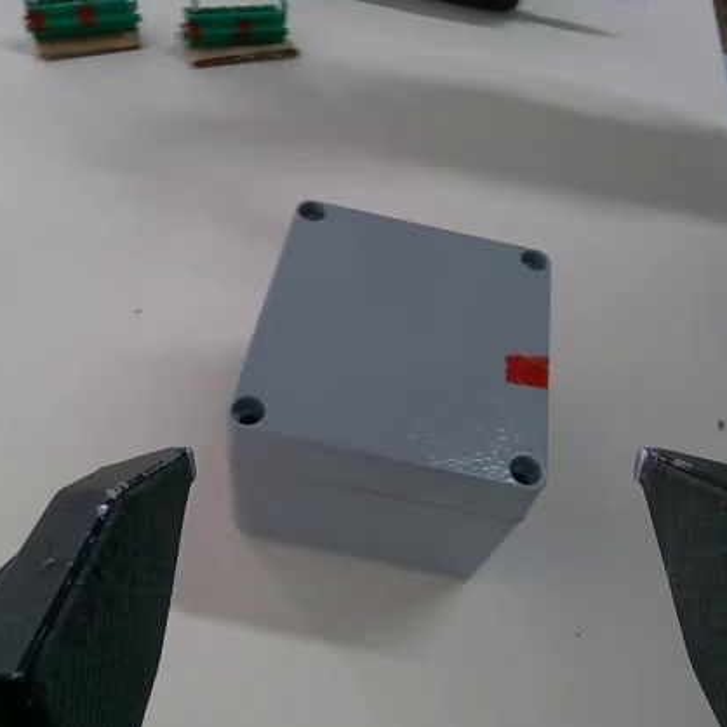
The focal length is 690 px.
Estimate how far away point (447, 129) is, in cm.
30.0
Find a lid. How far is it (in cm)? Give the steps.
Pixel: (395, 341)
Opposite edges: (255, 327), (546, 391)
Apparent size = sqrt((546 - 255)**2 + (391 - 327)**2) = 298 px
Real size ~ 7.0 cm
Depth = focal length * real size / apparent size = 690 * 7.0 / 298 = 16.2 cm
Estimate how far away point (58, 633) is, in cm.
6.0
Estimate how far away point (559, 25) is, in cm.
36.0
